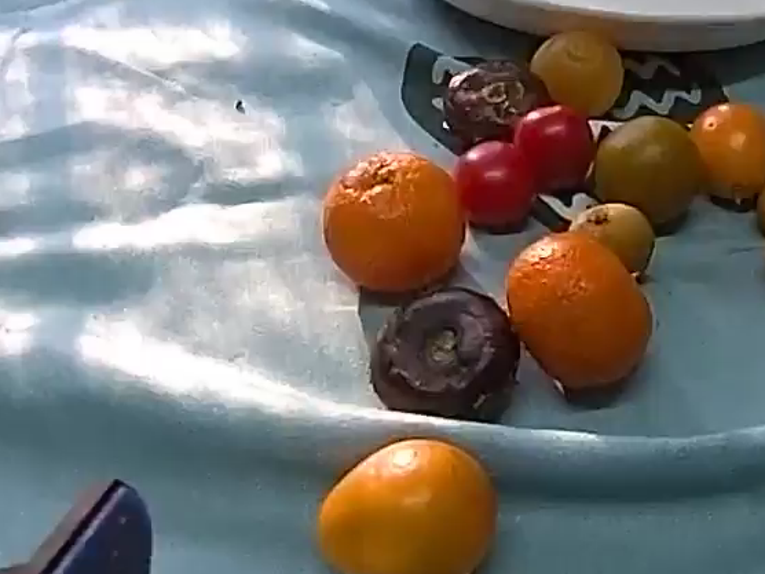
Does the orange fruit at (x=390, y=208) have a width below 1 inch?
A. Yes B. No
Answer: B
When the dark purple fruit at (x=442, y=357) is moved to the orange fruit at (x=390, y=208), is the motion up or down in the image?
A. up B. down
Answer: A
